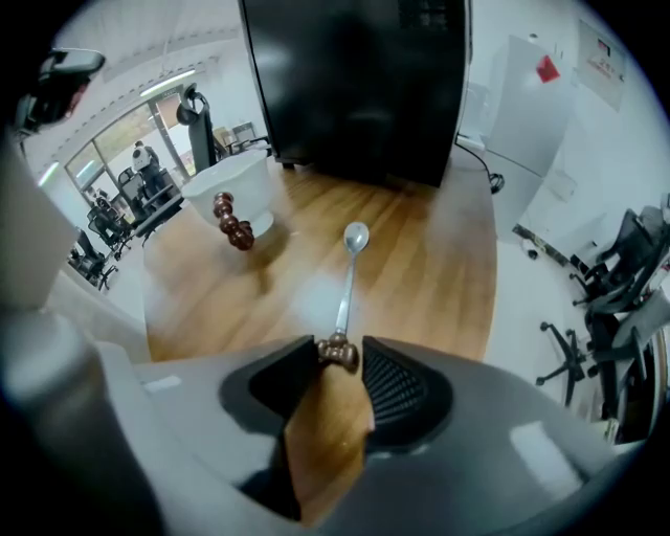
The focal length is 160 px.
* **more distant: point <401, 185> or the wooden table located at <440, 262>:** Point <401, 185>.
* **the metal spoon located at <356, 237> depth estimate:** 0.160 meters.
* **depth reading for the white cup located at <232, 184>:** 0.116 meters.
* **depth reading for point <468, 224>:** 0.171 meters.
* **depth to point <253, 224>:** 0.170 meters.
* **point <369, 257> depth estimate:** 0.153 meters.
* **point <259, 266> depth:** 0.159 meters.
